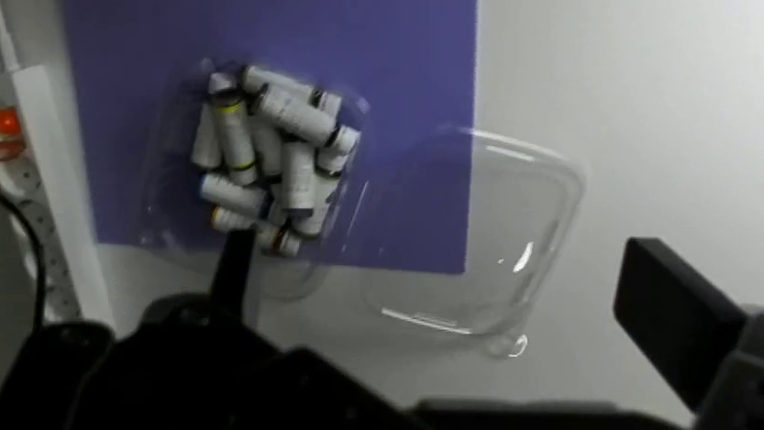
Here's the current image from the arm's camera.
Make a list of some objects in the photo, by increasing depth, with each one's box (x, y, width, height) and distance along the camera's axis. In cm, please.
white cylindrical vial: [252, 85, 88, 62], 48.4 cm
white cylindrical vial: [209, 72, 49, 113], 49.5 cm
white cylindrical vial: [240, 64, 75, 37], 49.9 cm
white cylindrical vial: [309, 90, 33, 30], 50.0 cm
white cylindrical vial: [282, 136, 35, 82], 50.8 cm
white cylindrical vial: [316, 149, 34, 28], 51.6 cm
white cylindrical vial: [249, 115, 33, 66], 51.8 cm
clear plastic lid: [348, 128, 237, 228], 52.0 cm
white cylindrical vial: [191, 104, 31, 67], 53.3 cm
white cylindrical vial: [292, 172, 47, 66], 53.7 cm
white cylindrical vial: [200, 173, 71, 45], 54.1 cm
white cylindrical vial: [257, 224, 44, 34], 54.9 cm
clear plastic container: [139, 59, 231, 240], 58.9 cm

